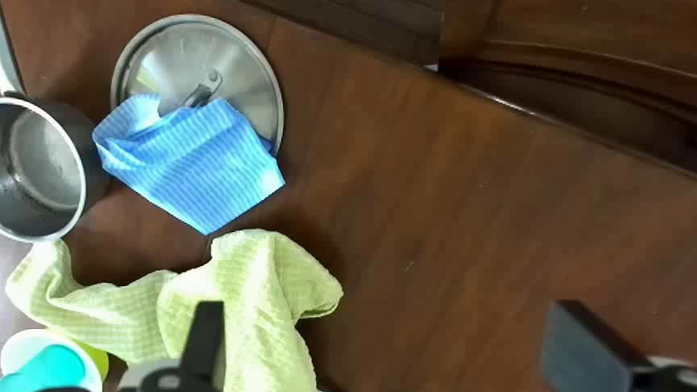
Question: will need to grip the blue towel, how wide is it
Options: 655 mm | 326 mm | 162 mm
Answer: 162 mm

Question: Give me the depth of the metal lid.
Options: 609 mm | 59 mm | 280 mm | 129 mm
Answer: 609 mm

